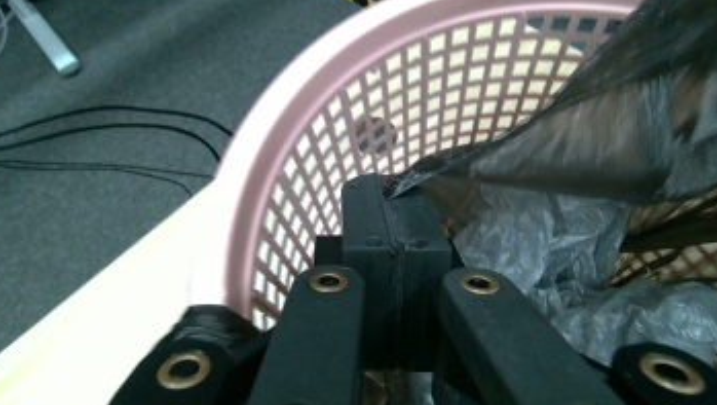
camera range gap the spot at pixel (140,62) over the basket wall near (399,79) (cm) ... 123
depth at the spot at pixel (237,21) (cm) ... 153
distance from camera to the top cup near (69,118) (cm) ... Top cup not found.
